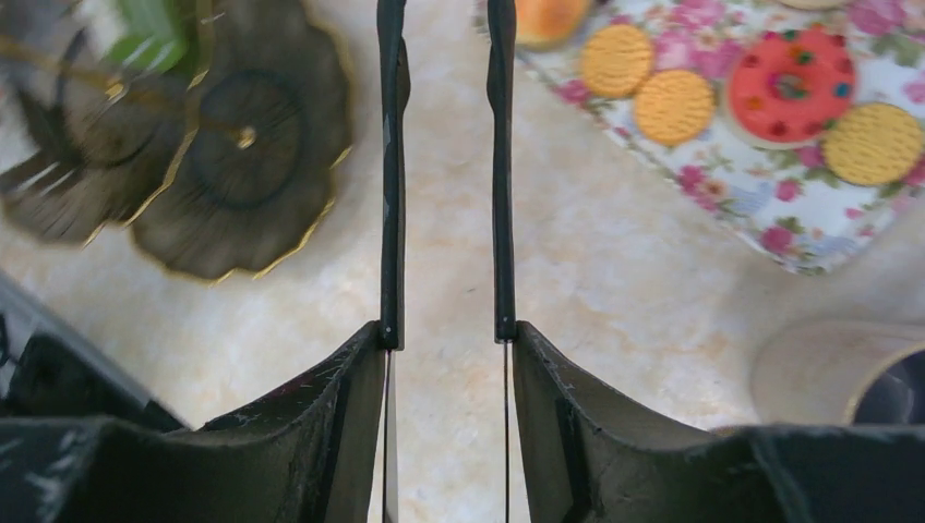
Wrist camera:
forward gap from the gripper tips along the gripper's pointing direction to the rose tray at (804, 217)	5.0 in
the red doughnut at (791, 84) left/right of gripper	right
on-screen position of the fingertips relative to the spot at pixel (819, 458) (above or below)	above
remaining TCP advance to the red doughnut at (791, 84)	6.8 in
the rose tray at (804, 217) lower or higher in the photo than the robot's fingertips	higher
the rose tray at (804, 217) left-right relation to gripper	right
